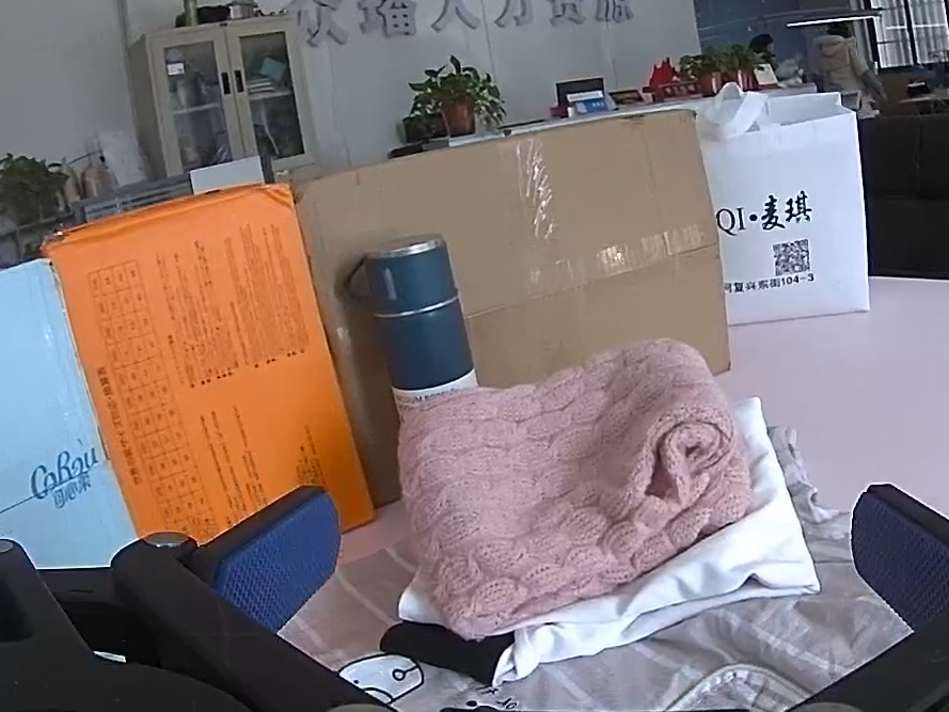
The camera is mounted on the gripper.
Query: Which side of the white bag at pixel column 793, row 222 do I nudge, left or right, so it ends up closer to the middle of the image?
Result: Right.
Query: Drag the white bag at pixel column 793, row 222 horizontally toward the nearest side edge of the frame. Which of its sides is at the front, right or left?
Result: Right.
